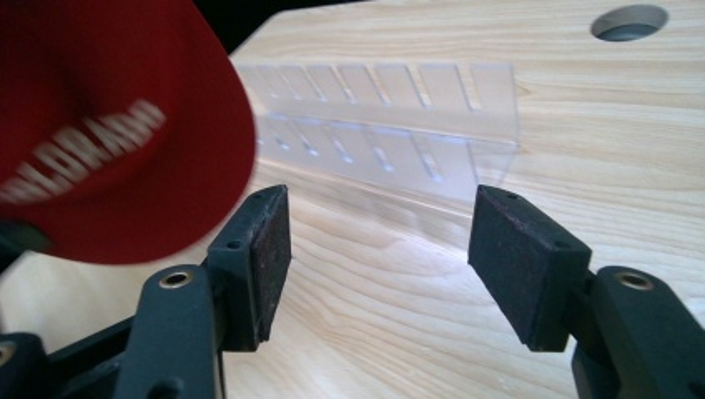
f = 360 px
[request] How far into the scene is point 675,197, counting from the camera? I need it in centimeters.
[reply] 19.7 cm from the camera.
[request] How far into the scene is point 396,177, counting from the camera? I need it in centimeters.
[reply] 26.5 cm from the camera.
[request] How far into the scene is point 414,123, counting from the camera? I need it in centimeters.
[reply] 30.7 cm from the camera.
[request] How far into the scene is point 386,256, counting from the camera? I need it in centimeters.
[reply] 25.0 cm from the camera.
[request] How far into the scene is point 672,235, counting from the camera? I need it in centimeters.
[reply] 18.7 cm from the camera.
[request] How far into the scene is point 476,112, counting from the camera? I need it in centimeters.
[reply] 26.2 cm from the camera.
